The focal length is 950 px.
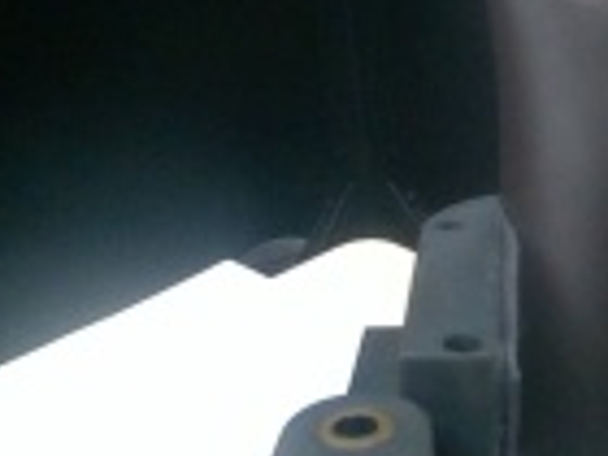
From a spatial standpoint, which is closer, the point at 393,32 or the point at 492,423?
the point at 492,423

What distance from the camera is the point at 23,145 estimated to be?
1.333 meters

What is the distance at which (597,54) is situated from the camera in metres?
0.078

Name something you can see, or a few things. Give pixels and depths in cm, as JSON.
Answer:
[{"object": "comb", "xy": [605, 54], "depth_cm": 7.8}]

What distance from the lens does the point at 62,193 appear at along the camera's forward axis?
4.530 ft

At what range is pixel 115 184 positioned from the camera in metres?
1.428

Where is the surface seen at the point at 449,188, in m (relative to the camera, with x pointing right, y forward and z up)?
(0.236, 1.510, 0.063)

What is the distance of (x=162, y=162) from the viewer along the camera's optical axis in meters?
1.471

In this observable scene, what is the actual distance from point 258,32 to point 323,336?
1.107m

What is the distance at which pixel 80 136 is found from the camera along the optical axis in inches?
54.26

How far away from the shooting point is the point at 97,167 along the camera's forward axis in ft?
4.617

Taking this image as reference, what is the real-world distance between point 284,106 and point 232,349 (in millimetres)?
1125

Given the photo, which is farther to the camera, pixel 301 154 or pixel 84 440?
pixel 301 154

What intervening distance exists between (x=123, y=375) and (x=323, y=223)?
1.186 metres

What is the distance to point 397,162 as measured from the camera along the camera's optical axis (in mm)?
1580

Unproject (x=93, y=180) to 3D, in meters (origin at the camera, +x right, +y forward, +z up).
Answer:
(-0.283, 1.404, 0.067)

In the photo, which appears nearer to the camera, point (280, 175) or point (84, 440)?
point (84, 440)

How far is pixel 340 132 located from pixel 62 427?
1.175m
